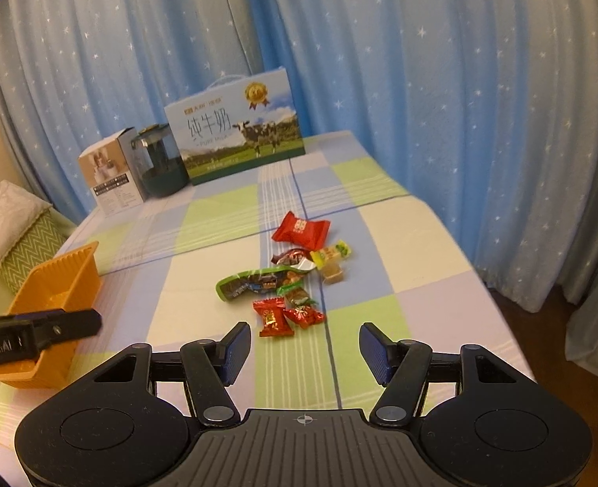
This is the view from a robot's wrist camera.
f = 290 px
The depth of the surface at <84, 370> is 28.7 cm.
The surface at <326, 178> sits 52.8 cm from the camera.
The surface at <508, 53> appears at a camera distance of 53.9 cm.
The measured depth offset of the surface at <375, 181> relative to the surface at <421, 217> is 9.4 cm.
